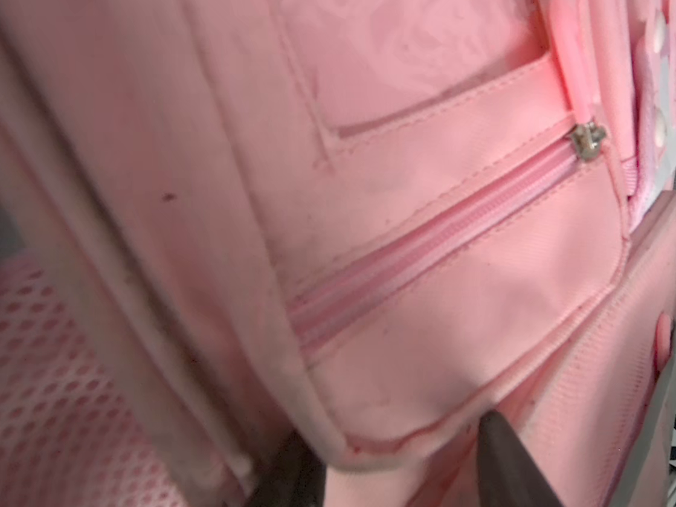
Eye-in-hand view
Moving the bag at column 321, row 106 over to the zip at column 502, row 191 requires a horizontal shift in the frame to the right.
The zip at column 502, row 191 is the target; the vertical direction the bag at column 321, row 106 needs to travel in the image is down.
